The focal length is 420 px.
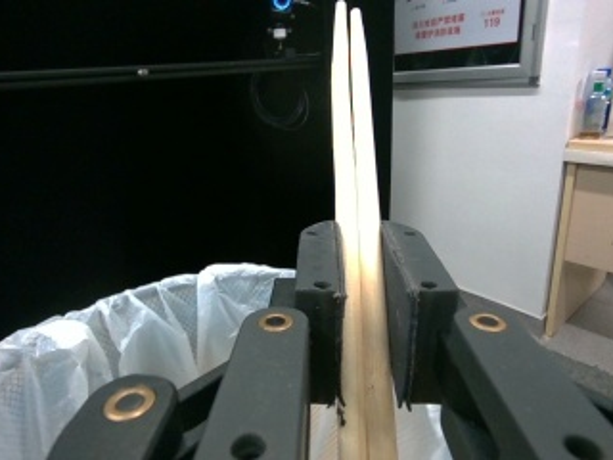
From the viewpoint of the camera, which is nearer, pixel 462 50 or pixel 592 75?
pixel 592 75

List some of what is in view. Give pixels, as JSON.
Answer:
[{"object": "chopsticks", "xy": [355, 144]}]

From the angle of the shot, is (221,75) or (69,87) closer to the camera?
(69,87)

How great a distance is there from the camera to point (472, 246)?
1.67 meters

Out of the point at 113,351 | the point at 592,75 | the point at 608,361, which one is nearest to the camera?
the point at 113,351

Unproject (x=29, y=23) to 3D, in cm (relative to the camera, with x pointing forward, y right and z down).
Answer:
(103.8, -67.5, -50.4)

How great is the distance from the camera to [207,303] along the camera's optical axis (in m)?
0.30

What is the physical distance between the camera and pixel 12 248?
44.76 inches

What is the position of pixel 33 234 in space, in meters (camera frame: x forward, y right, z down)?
(1.161, -0.744, 0.013)

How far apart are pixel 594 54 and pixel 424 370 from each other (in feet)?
5.15

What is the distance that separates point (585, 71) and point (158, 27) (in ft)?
4.23

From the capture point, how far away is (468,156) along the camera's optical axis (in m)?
1.56

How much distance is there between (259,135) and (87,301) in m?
0.80

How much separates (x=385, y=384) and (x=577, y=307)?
1.94m

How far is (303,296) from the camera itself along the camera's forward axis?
2.98 inches

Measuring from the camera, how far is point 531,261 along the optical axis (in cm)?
149.9

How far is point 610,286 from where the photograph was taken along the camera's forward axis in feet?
5.92

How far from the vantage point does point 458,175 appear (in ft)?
5.29
